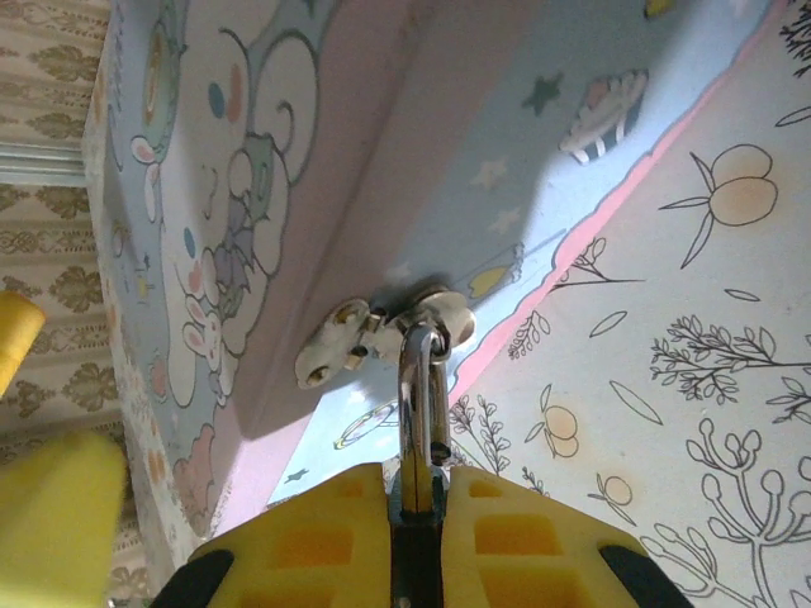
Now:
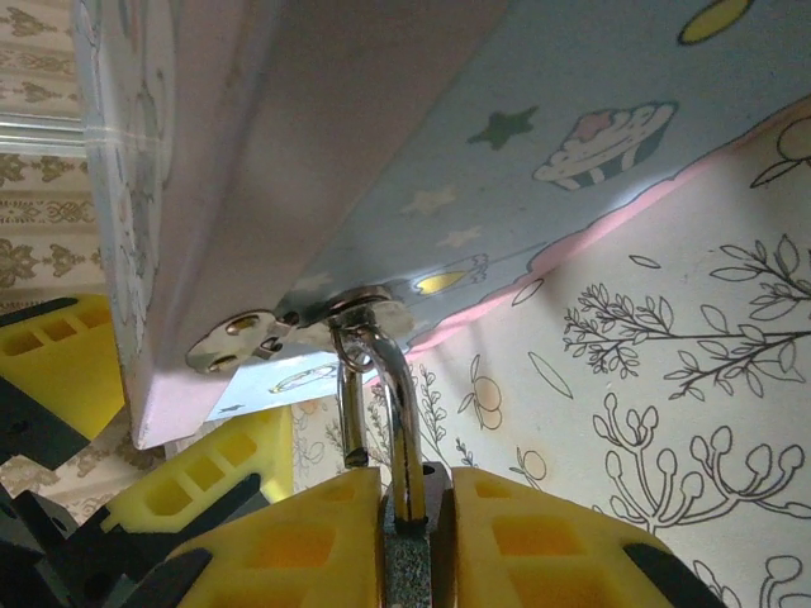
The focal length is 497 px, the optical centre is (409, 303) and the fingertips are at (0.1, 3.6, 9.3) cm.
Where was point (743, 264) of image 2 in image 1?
out of view
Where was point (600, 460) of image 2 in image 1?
[695, 483]
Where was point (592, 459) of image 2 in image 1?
[686, 482]
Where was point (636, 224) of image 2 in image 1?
[730, 258]
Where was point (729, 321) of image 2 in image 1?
out of view
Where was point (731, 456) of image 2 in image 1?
out of view
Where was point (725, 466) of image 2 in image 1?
out of view
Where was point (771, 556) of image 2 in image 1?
out of view
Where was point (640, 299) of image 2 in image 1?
[738, 330]
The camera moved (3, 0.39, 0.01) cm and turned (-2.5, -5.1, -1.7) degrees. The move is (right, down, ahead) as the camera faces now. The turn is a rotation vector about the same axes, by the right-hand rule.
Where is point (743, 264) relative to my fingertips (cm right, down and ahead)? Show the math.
Same point in image 1: out of view, so can't triangulate
Depth ~ 7.5 cm
Right of the camera = (x - centre x) * depth / focal length = (743 - 409) * 7.5 / 497 = 5.0 cm
Down from the camera = (y - centre y) * depth / focal length = (264 - 303) * 7.5 / 497 = -0.6 cm
Offset = (right, down, depth) - fingertips = (5.0, -0.6, 7.5) - (0.1, 3.6, 9.3) = (4.9, -4.2, -1.8) cm
Between the fingers? no
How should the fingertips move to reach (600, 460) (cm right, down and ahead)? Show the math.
Same point in image 1: (695, 483)
Lens distortion: small
Corrected for the turn = (695, 483) rotated by (2.5, 5.1, 1.7) degrees = (747, 478)
Disparity in x = 747 - 600 = 147 px
Pixels from centre = 747 - 409 = 338 px
Depth = (focal length * move right - pixels from centre * move ahead) / disparity = (497 * 3 - 338 * 0.01) / 147 = (1491 - 3.38) / 147 = 1487.62 / 147 = 10.1 cm
Right of the camera = (x - centre x) * depth / focal length = (600 - 409) * 10.1 / 497 = 3.9 cm
Down from the camera = (y - centre y) * depth / focal length = (460 - 303) * 10.1 / 497 = 3.2 cm
Offset = (right, down, depth) - fingertips = (3.9, 3.2, 10.1) - (0.1, 3.6, 9.3) = (3.8, -0.4, 0.8) cm
Between the fingers? maybe
